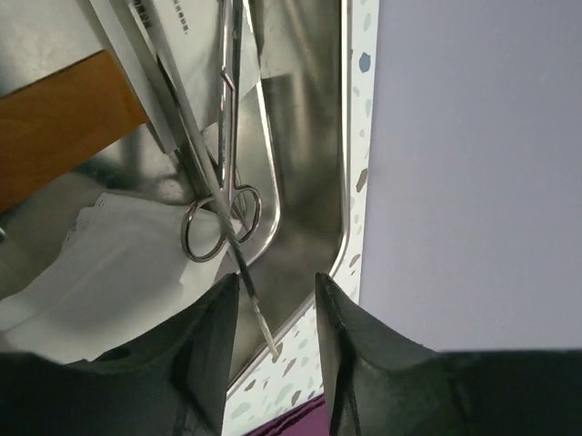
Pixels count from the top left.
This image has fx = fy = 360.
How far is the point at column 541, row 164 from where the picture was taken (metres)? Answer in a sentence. The distance from the camera to the point at column 541, row 164 is 0.207 meters.
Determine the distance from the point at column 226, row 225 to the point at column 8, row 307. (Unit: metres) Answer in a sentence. From the point at column 226, row 225 to the point at column 8, row 307 it is 0.086 meters.
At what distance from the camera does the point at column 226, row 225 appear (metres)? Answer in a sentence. The depth of the point at column 226, row 225 is 0.167 meters.
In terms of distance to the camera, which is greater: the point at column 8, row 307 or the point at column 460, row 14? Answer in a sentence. Given the point at column 8, row 307 and the point at column 460, row 14, the farther one from the lens is the point at column 460, row 14.
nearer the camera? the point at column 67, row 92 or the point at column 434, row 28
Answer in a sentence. Looking at the point at column 67, row 92 and the point at column 434, row 28, the camera sits closer to the point at column 67, row 92.
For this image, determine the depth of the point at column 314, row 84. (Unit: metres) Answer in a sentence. From the lens, the point at column 314, row 84 is about 0.146 meters away.
